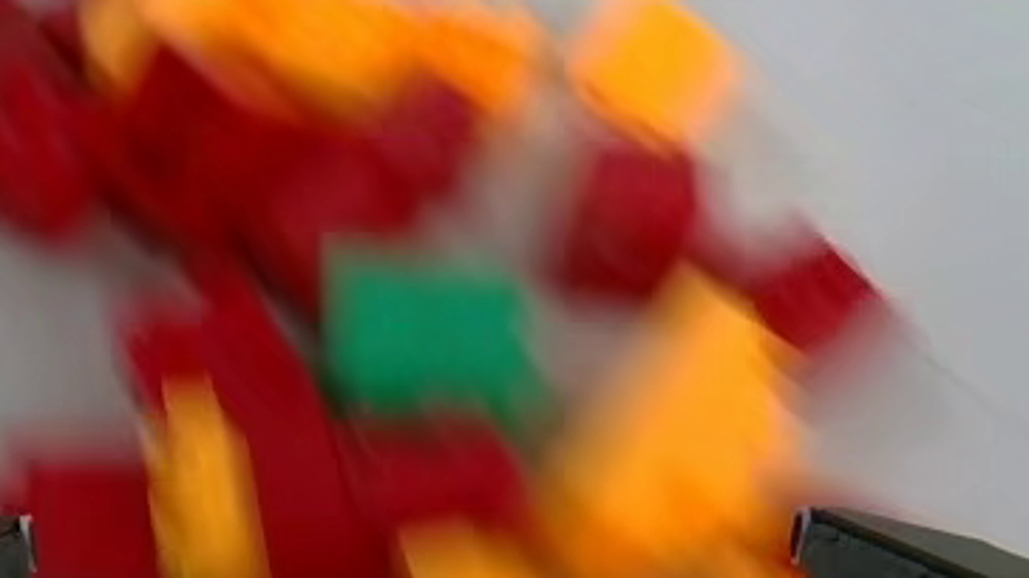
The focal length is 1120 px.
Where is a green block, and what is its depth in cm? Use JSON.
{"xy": [435, 332], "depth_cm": 20.9}
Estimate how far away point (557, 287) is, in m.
0.252
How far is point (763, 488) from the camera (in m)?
0.205
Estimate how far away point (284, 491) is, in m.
0.182
